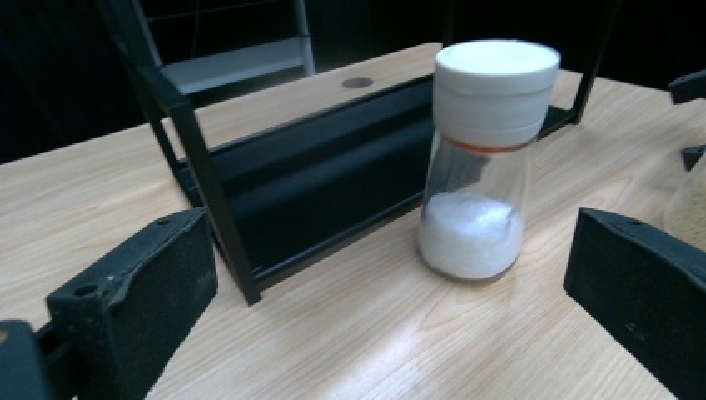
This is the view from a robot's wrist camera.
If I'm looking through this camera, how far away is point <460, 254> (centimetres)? Roughly 23.1 cm.
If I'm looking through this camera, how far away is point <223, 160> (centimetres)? Roughly 38.0 cm.
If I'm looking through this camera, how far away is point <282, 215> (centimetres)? Roughly 30.1 cm.
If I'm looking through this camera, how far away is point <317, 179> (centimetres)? Roughly 34.1 cm.
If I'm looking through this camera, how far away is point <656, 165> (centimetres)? Roughly 33.1 cm.
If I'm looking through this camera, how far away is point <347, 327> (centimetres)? Roughly 23.1 cm.
